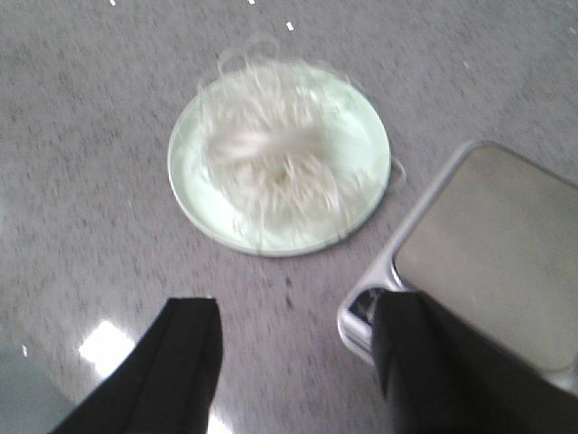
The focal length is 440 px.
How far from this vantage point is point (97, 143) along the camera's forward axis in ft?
1.310

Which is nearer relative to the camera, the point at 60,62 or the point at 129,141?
the point at 129,141

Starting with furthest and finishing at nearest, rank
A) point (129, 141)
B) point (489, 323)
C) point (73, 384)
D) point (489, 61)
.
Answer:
point (489, 61)
point (129, 141)
point (73, 384)
point (489, 323)

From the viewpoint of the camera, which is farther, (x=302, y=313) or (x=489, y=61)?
(x=489, y=61)

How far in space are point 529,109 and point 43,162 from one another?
43.7 centimetres

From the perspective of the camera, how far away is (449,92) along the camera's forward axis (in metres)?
0.418

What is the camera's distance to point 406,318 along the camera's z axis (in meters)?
0.107

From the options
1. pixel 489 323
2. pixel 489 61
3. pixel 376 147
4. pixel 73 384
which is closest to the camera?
pixel 489 323

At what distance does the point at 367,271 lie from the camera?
12.85 inches

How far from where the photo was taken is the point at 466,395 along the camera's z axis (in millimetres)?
84

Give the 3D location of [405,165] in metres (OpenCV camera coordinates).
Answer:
(0.103, -0.036, 0.386)

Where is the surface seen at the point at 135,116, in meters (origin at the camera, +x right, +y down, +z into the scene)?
(-0.138, -0.083, 0.411)

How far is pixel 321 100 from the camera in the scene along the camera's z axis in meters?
0.404

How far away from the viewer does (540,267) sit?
0.311m

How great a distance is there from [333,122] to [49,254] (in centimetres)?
26.0

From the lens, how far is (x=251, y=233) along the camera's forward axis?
0.348 m

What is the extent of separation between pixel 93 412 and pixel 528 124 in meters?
0.425

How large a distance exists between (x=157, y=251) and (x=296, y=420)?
0.164 m

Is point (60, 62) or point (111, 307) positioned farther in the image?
point (60, 62)

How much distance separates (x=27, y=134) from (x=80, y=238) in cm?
12.0

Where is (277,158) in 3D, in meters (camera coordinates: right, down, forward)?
(-0.006, -0.033, 0.309)

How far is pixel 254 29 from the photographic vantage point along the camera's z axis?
45.4 cm
